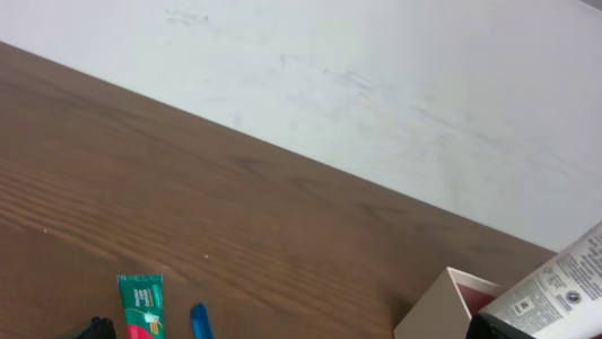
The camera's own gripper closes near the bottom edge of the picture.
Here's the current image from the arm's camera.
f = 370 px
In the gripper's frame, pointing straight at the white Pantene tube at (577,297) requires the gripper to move down.
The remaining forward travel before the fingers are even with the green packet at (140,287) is 15.5 cm.
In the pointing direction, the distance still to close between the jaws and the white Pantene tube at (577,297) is 11.8 cm.
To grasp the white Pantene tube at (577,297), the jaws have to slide right.
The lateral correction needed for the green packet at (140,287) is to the left.
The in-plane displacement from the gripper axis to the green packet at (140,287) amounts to 11.0 cm left and 11.0 cm down.
